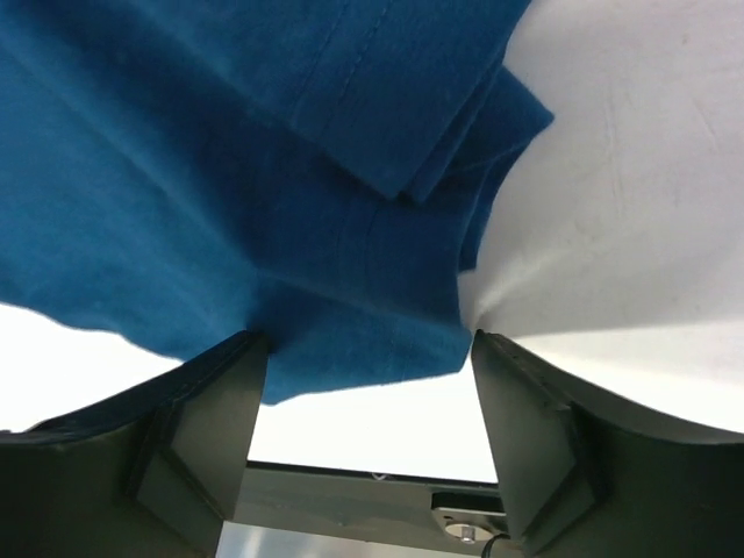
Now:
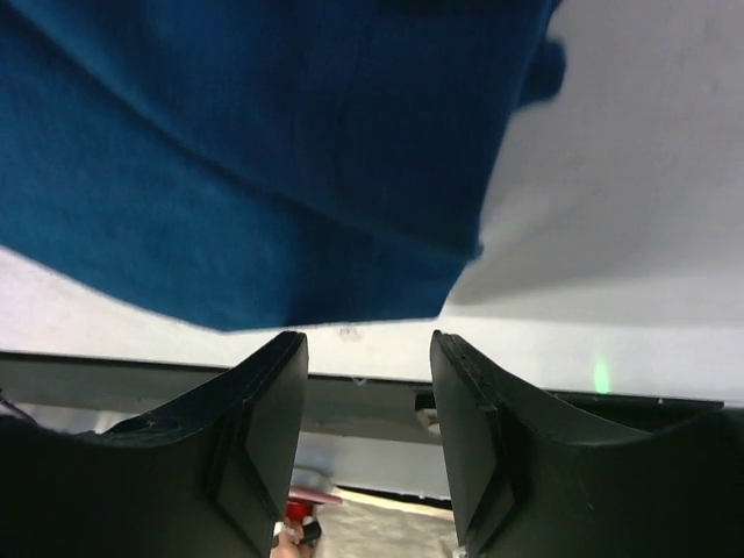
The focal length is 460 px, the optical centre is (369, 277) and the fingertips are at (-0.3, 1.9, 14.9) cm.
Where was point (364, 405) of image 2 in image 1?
[384, 503]
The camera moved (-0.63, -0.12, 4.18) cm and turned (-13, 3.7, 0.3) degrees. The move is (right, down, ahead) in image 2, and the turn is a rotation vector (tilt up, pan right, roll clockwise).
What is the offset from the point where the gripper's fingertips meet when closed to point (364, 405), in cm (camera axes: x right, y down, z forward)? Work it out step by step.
Match in image 1: (384, 503)
Lens distortion: small, but the point shifts too little to triangulate reliably
Depth by eye ~ 28.0 cm
Right of the camera = (x - centre x) * depth / focal length = (364 - 369) * 28.0 / 460 = -0.3 cm
Down from the camera = (y - centre y) * depth / focal length = (405 - 277) * 28.0 / 460 = 7.8 cm
Offset = (right, down, depth) - fingertips = (-0.3, 7.8, 28.0) - (-0.3, 1.9, 14.9) = (0.0, 5.9, 13.1) cm
Between the fingers? no
